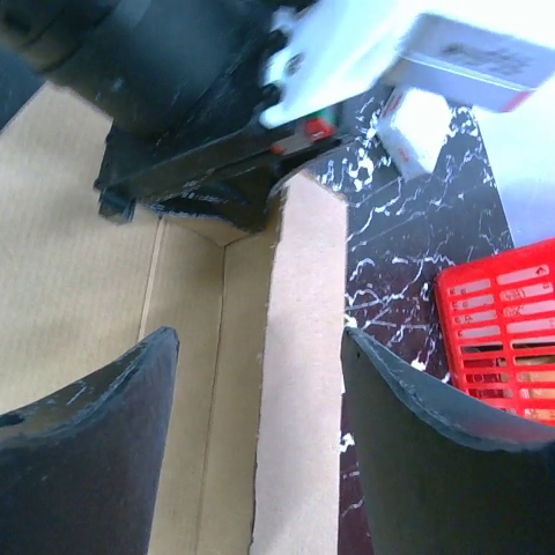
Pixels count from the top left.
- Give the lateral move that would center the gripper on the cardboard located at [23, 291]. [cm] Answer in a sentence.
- The off-center distance of the cardboard located at [23, 291] from the gripper centerline is 10.7 cm to the left.
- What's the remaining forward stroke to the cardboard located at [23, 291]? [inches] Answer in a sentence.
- Projected onto the approach axis, the distance from the fingertips to the cardboard located at [23, 291] comes to 1.8 in.
